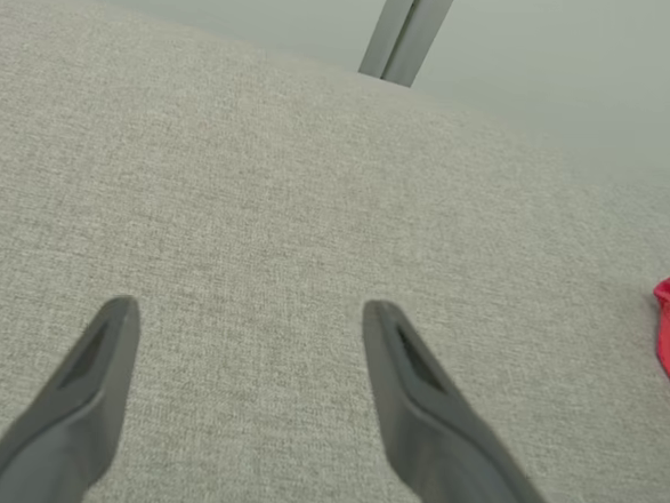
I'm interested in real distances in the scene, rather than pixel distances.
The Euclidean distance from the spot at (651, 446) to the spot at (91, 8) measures 15.7 inches.
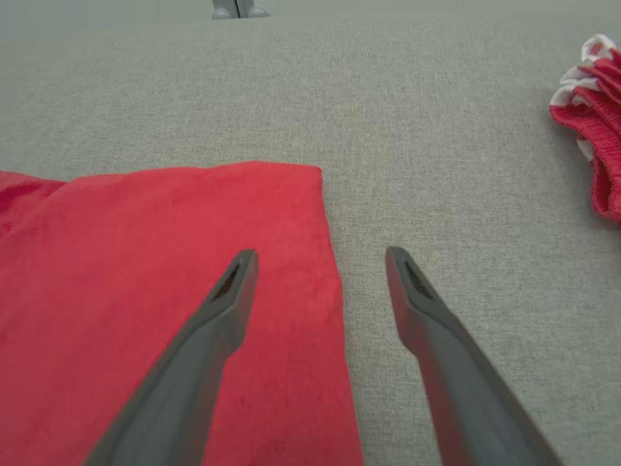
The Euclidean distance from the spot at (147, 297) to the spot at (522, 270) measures 7.8 inches.
